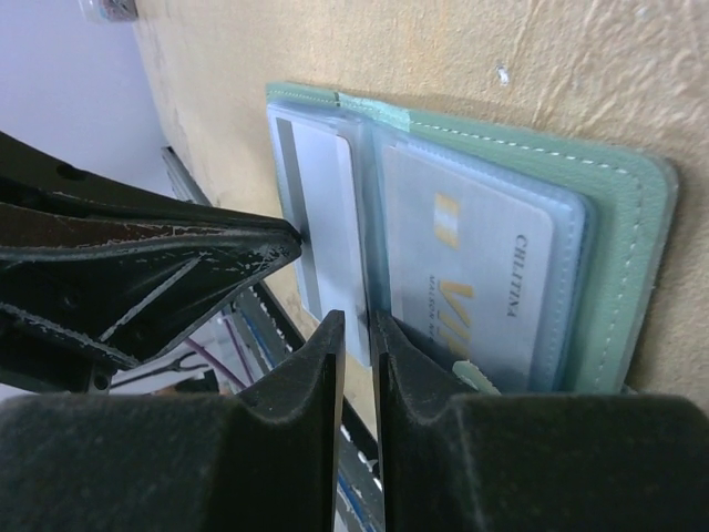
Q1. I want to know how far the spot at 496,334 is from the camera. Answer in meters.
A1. Roughly 0.095 m.

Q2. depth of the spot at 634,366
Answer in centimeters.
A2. About 7.5 cm.

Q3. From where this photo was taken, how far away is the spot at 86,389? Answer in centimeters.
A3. The camera is 16.1 cm from the spot at 86,389.

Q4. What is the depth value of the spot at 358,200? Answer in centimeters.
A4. 12.8 cm.

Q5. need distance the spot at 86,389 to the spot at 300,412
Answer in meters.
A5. About 0.140 m, straight-line.

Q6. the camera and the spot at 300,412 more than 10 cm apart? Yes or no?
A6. no

